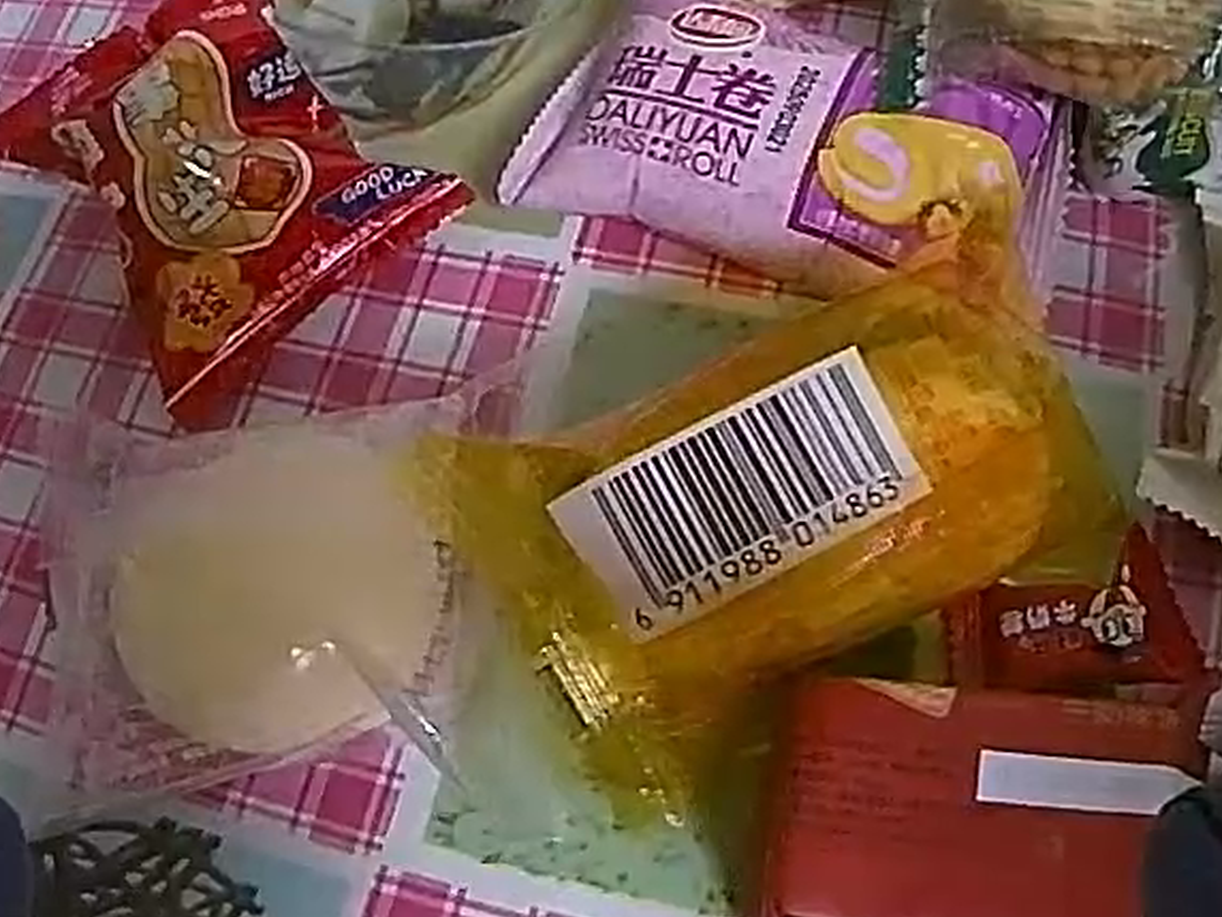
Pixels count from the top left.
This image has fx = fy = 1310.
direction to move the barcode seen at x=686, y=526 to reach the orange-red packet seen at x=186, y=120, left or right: left
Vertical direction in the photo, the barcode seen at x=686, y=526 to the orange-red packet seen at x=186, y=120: up.
